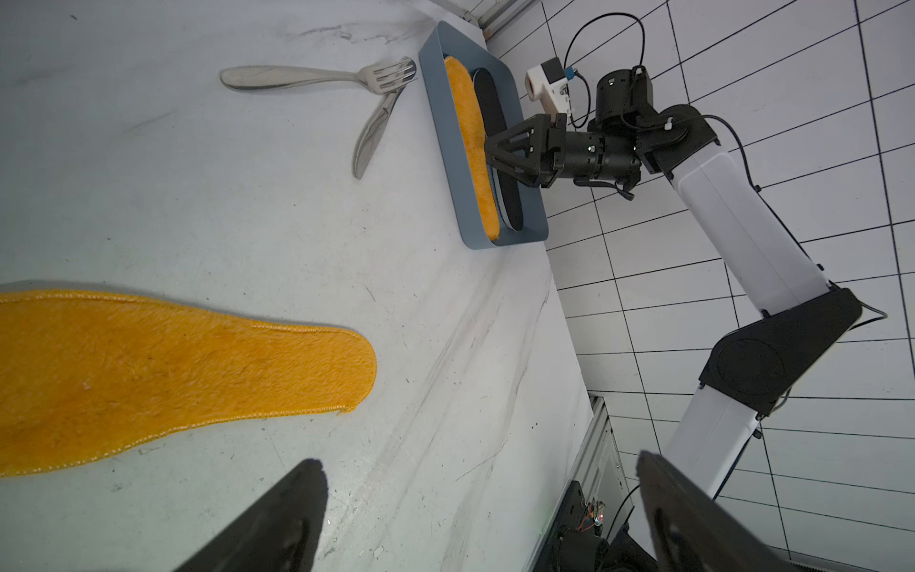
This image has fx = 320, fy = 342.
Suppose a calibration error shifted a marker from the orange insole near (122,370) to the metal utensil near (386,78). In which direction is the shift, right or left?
right
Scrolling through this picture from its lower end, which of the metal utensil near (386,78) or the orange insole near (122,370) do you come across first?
the orange insole
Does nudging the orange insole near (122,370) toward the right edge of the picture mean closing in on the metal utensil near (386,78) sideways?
yes
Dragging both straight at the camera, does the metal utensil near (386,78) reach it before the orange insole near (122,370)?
no
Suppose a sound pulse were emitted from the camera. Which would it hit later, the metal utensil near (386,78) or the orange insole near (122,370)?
the metal utensil
